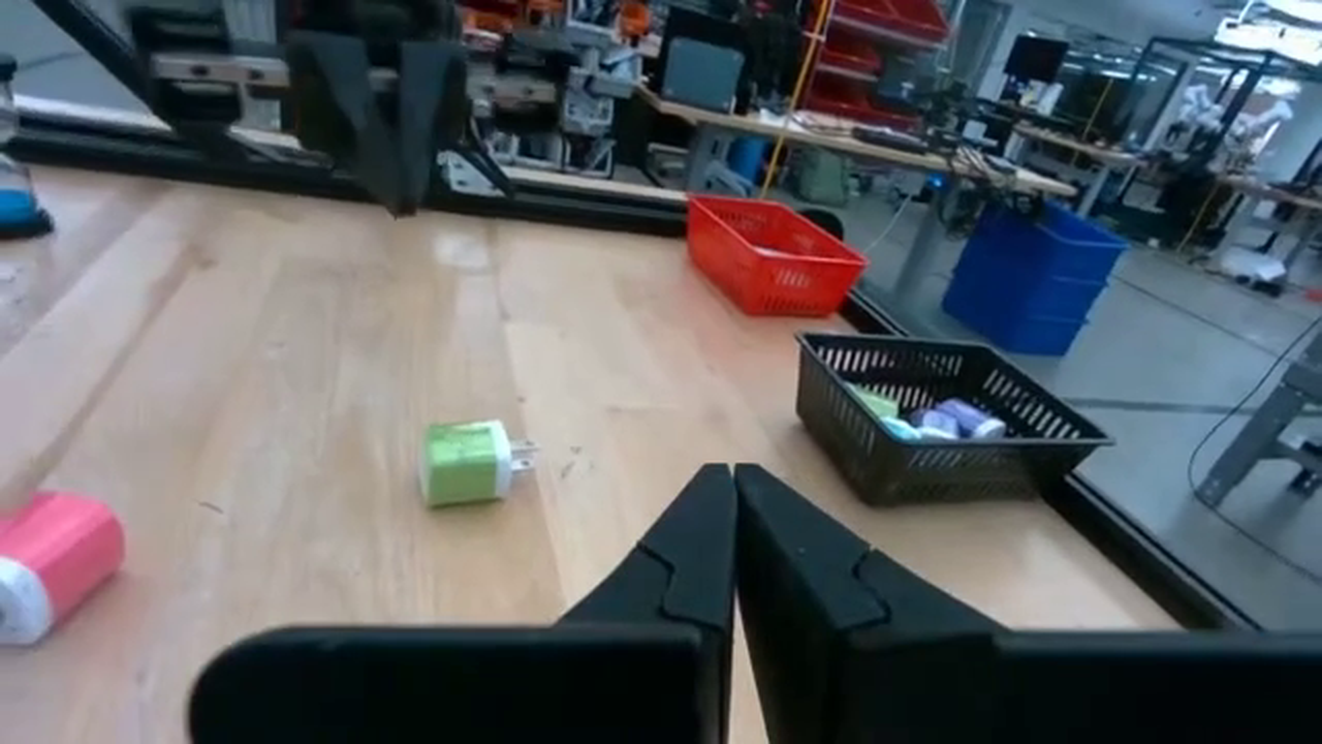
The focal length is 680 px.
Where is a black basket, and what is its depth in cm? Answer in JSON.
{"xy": [920, 373], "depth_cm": 44.0}
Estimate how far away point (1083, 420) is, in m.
0.384
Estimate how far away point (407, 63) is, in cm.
28.9
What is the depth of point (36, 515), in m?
0.206
